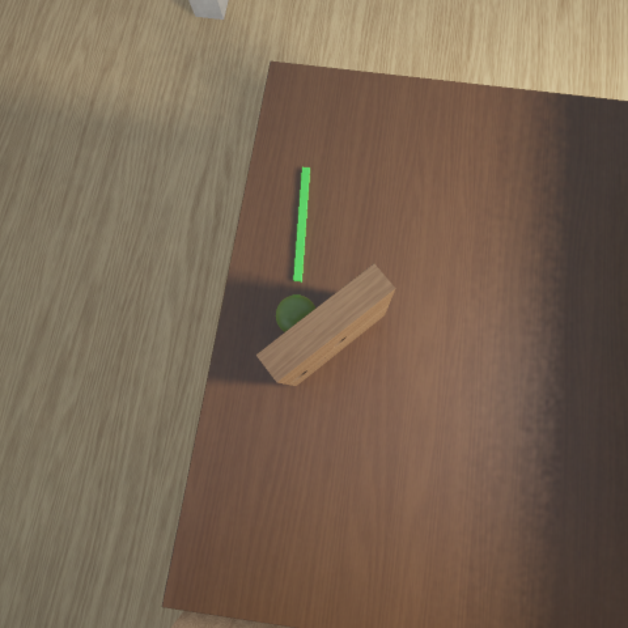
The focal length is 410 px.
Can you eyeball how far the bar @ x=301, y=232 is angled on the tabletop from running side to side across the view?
86 deg
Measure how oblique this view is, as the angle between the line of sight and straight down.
12 deg
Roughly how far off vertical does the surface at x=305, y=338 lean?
90 deg
